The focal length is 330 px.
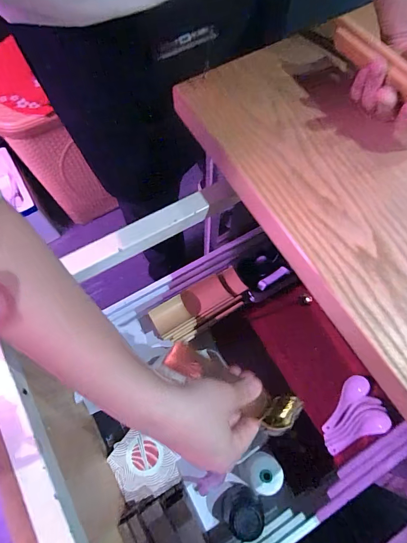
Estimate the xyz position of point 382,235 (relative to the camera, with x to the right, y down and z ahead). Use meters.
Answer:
(0.189, -0.038, 0.352)

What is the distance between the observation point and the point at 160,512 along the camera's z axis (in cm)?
53.5

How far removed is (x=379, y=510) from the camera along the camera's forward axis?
521mm

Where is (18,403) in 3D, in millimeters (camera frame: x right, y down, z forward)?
(-202, 144, 367)

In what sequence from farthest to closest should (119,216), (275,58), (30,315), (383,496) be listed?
(119,216) → (383,496) → (275,58) → (30,315)

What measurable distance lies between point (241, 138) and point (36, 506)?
1.477 feet

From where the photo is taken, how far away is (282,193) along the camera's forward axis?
37.3cm

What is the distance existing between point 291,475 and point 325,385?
18.3 centimetres

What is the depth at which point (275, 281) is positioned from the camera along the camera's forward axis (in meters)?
0.74

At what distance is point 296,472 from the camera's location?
62.4 centimetres

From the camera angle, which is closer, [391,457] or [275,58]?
[275,58]

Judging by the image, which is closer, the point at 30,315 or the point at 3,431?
the point at 30,315

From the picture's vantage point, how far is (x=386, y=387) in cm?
31.5

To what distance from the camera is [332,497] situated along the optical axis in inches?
22.73

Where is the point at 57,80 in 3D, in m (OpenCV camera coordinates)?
(-0.215, -0.282, 0.496)

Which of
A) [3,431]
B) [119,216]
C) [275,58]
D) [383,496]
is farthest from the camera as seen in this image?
[119,216]

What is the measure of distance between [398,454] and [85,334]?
1.868ft

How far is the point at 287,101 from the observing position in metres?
0.42

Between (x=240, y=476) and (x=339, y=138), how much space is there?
1.960 feet

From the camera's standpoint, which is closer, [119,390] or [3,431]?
[119,390]

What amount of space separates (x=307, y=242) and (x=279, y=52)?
288 millimetres

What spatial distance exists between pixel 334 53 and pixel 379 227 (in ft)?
0.85

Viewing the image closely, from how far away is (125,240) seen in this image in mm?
439
